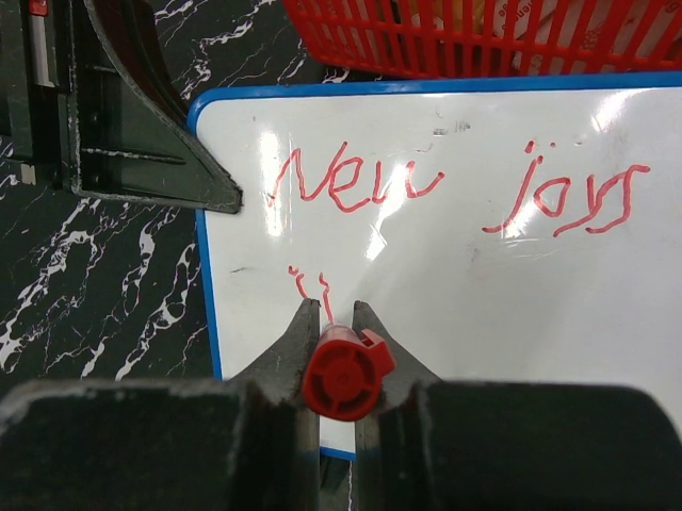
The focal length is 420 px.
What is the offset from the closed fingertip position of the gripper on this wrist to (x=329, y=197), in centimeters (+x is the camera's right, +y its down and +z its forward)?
(-0.6, -5.1, 6.1)

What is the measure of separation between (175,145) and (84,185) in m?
0.049

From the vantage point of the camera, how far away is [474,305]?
0.672 feet

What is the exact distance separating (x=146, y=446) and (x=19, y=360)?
0.428m

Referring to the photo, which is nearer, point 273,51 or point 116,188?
point 116,188

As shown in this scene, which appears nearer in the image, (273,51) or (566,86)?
(566,86)

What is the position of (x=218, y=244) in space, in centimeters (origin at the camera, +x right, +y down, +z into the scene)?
(-7.1, -0.9, 23.5)

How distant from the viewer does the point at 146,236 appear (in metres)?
0.382

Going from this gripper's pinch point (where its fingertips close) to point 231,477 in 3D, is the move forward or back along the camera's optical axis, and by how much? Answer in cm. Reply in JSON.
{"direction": "back", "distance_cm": 11.3}

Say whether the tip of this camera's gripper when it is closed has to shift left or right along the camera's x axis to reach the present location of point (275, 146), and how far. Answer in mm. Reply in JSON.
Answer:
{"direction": "left", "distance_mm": 33}

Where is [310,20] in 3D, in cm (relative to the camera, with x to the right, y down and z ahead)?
(-3.0, -20.7, 35.8)

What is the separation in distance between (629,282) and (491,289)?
58mm

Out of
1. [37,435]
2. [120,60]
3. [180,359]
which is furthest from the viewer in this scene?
[180,359]

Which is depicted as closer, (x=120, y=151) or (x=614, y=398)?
(x=614, y=398)

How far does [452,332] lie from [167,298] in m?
0.246

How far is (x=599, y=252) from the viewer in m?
0.183

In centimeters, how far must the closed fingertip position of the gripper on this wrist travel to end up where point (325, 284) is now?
7.6

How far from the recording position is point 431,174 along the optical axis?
0.194 metres

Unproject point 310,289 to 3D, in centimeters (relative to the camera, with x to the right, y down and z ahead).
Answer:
(-1.9, 1.6, 22.7)

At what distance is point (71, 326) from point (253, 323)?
0.219 m

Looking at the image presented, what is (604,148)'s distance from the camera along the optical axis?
0.172m

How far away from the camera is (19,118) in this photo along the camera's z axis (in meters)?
0.189

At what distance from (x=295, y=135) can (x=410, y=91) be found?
59mm

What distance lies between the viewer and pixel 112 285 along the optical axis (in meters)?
0.368

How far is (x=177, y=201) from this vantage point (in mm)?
220

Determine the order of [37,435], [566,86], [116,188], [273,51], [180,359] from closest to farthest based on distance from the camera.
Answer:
[37,435] < [566,86] < [116,188] < [180,359] < [273,51]

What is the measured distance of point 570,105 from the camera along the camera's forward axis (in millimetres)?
172
